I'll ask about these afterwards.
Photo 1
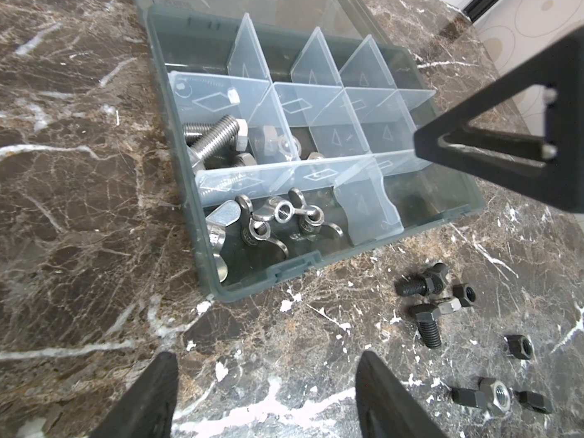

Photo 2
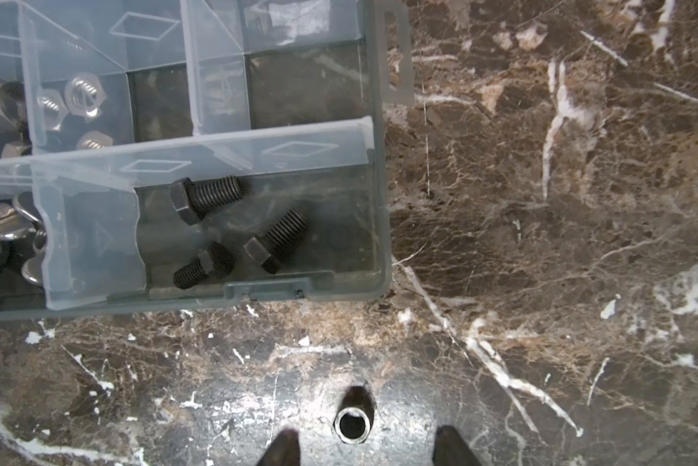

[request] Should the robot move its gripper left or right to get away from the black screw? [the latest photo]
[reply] right
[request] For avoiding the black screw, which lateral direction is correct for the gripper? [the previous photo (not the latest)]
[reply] left
